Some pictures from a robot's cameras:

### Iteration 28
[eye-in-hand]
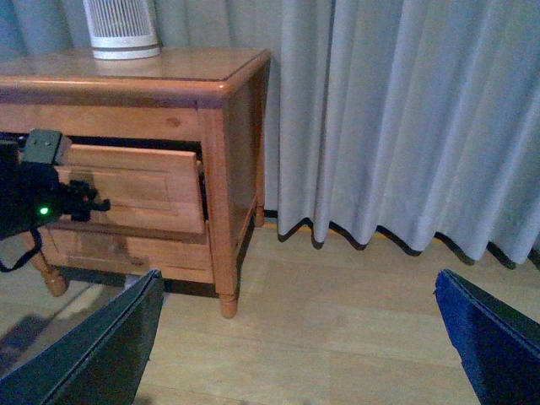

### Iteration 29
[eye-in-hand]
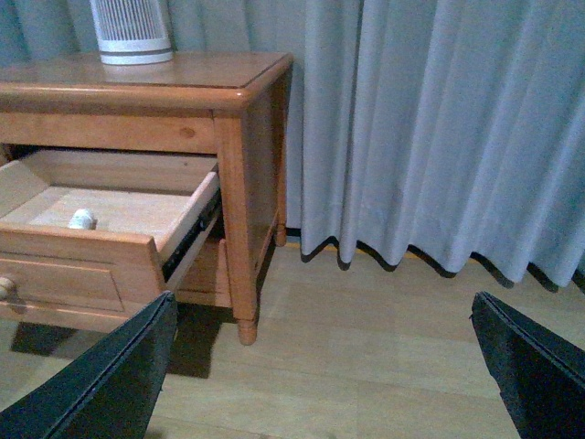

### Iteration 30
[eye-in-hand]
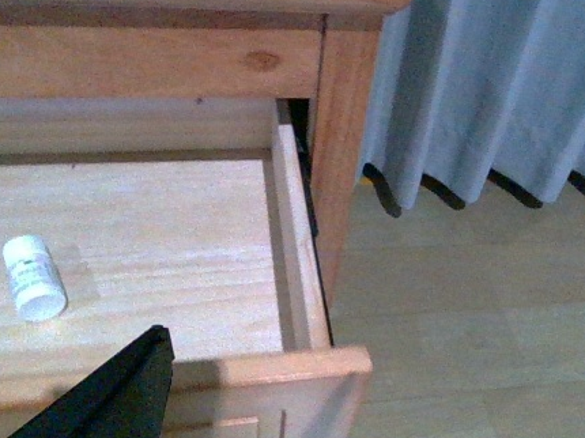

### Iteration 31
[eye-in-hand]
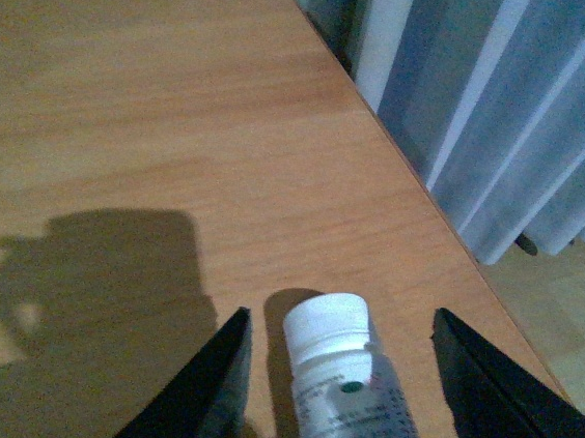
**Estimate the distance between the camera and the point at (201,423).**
About 66 mm.

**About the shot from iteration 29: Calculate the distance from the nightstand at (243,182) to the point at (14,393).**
About 583 mm.

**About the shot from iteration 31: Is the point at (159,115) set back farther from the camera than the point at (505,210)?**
No.

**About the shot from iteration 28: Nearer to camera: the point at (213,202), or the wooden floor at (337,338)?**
The point at (213,202).

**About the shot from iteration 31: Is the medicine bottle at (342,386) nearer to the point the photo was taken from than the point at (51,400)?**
Yes.

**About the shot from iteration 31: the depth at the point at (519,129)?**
About 462 mm.

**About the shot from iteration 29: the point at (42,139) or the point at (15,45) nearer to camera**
The point at (42,139).

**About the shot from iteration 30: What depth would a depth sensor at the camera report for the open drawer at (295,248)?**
About 338 mm.

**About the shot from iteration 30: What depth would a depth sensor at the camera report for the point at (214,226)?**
About 438 mm.

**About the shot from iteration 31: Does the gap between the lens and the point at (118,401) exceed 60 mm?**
Yes.

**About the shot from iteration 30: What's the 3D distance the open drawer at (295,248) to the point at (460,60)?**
About 531 mm.

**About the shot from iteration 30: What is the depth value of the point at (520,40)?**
About 695 mm.

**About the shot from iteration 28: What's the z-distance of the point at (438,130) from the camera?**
About 758 mm.

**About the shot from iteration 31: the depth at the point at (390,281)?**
About 158 mm.

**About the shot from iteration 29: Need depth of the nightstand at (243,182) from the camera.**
About 527 mm.

